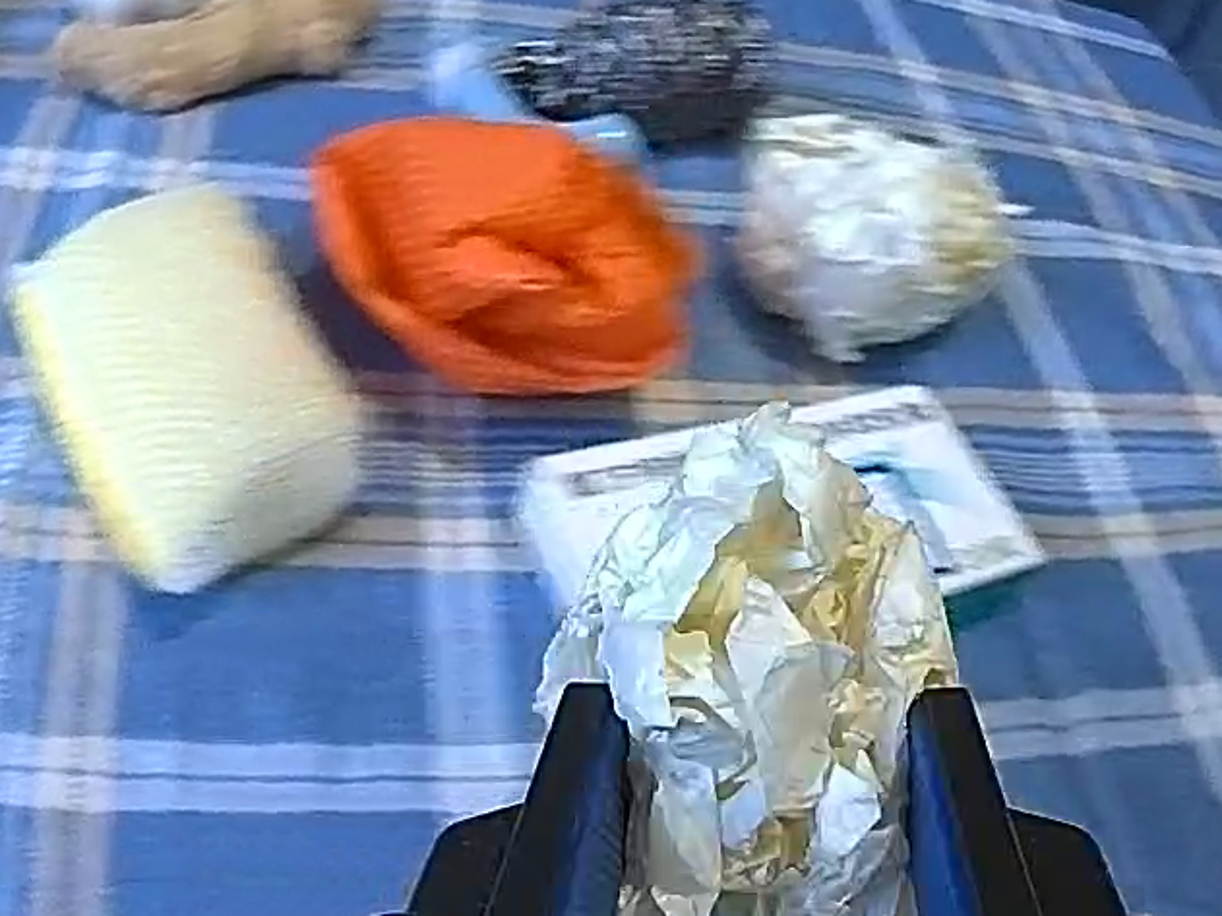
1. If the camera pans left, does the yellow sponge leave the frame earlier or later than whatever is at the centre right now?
Later
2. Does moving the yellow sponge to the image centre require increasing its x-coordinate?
Yes
